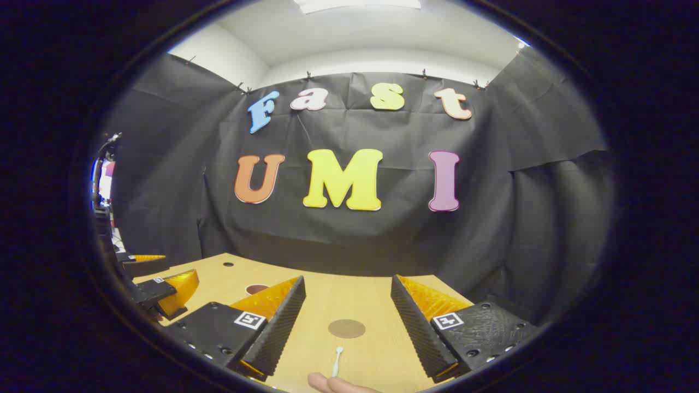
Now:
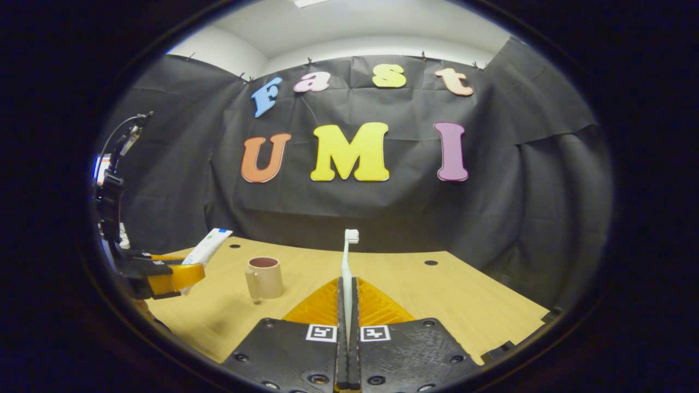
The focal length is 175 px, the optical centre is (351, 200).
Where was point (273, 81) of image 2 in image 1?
[271, 94]
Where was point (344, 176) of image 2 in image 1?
[336, 203]
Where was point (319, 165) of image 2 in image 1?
[311, 191]
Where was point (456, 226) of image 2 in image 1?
[444, 253]
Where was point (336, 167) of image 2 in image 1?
[328, 194]
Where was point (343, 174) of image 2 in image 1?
[336, 202]
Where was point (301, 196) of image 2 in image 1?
[293, 220]
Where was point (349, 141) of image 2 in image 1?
[343, 168]
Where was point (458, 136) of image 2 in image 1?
[452, 166]
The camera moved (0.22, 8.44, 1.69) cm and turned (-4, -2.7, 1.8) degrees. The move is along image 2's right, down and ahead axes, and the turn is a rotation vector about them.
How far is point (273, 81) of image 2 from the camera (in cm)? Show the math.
Match in image 1: (271, 94)
Lens distortion: too large to triangulate
Depth ≈ 90.1 cm
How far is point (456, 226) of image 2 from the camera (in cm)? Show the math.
Match in image 1: (444, 253)
Lens distortion: too large to triangulate
Depth ≈ 68.2 cm
